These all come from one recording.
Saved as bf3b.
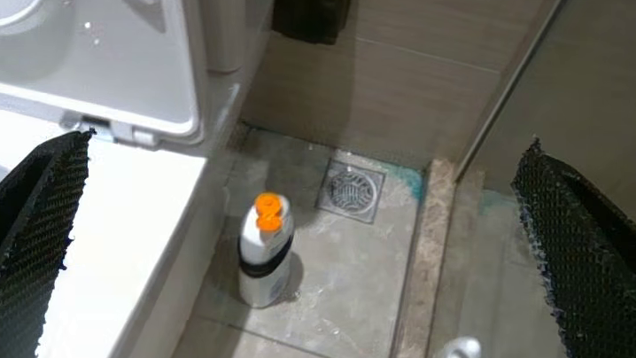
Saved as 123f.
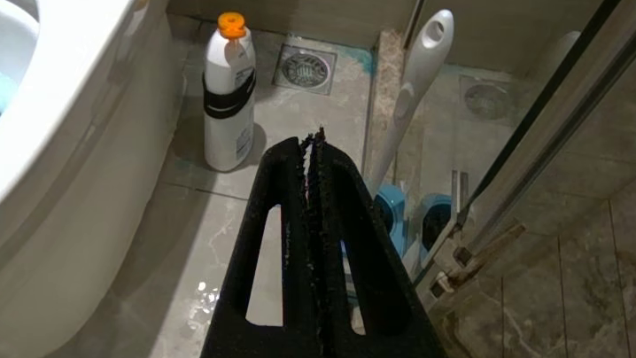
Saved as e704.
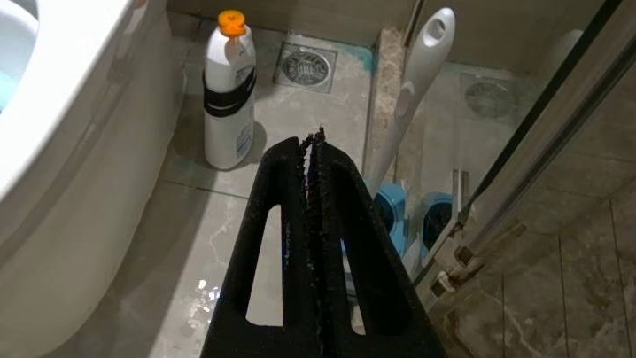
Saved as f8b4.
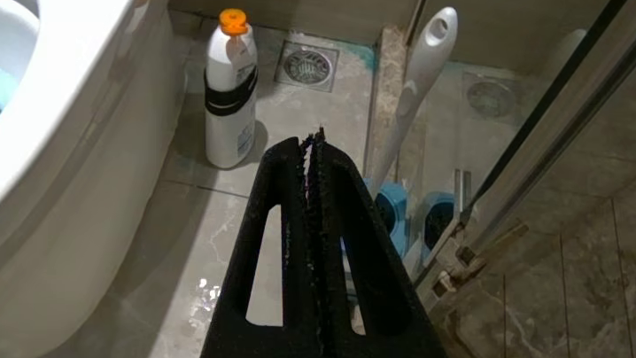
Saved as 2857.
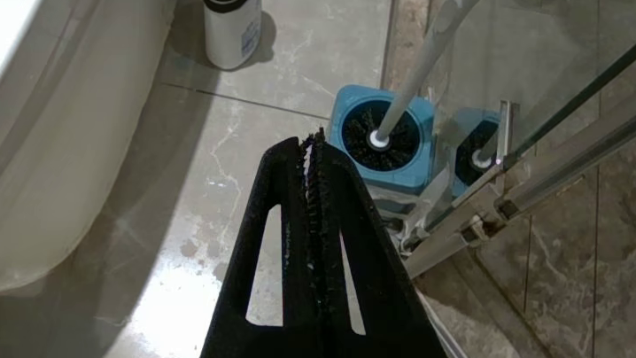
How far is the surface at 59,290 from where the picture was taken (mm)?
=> 641 mm
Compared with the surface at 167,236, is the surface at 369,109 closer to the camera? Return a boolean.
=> true
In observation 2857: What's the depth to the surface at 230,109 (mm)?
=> 753 mm
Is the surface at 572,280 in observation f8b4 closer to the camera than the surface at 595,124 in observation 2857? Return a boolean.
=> false
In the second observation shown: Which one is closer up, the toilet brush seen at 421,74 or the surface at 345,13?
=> the toilet brush seen at 421,74
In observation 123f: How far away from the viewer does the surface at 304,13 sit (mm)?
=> 998 mm
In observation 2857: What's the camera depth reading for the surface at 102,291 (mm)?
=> 647 mm
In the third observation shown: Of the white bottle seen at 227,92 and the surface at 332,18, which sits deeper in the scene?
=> the surface at 332,18
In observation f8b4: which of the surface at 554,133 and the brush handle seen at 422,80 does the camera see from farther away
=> the brush handle seen at 422,80
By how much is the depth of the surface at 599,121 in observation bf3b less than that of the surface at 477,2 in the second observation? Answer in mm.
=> 123 mm
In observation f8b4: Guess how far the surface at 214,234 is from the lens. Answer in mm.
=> 802 mm
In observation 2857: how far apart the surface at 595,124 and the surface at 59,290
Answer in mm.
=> 579 mm
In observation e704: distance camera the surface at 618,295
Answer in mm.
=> 834 mm
